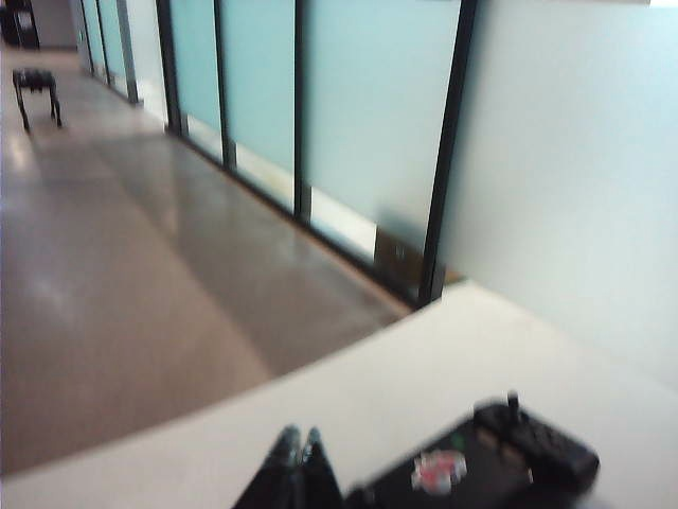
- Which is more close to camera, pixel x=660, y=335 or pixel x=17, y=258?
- Pixel x=660, y=335 is nearer.
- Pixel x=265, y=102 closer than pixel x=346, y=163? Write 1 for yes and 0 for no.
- 0
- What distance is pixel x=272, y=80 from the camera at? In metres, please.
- I'd say 2.74 m.
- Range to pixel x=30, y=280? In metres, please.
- The depth is 2.11 m.
